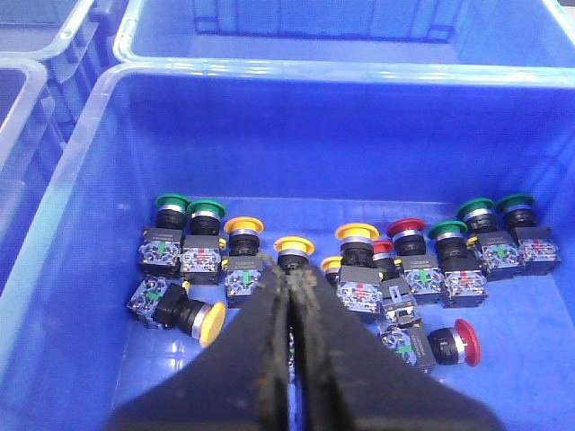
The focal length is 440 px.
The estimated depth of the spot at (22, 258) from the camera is 243 mm.
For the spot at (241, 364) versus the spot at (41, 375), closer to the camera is the spot at (241, 364).
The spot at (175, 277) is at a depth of 393 mm.
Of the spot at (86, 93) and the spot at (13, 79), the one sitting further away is the spot at (86, 93).
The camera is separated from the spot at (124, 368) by 357 mm.
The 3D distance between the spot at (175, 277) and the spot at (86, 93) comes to 194 mm.
